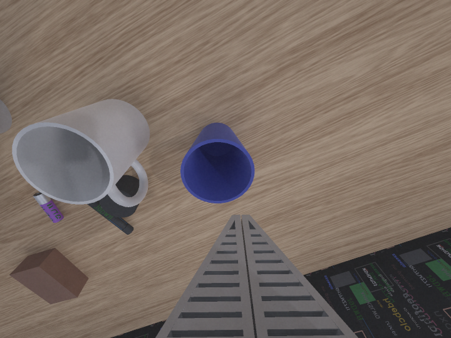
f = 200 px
The gripper, to aim squarely at the block, must move in the image down.
The fingertips lie closer to one of the battery and the cylinder: the cylinder.
Ignoring sideways offset, the mug @ column 77, row 159 is ahead of the fingertips along the gripper's axis by 11.1 centimetres.
Depth-wise, along the approach, the cup @ column 217, row 166 lies in front of the fingers by 13.7 centimetres.
In this image, the depth of the block is roughly 32.1 centimetres.
The end effector reaches point column 60, row 66 with its fingertips after moving 18.5 centimetres left, 7.3 centimetres up and 15.9 centimetres forward.
Judging by the wrist camera, the tool tip reaches alignment with point column 353, row 85 by moving up.
Relative to my fingers, the cup @ column 217, row 166 is on my left.
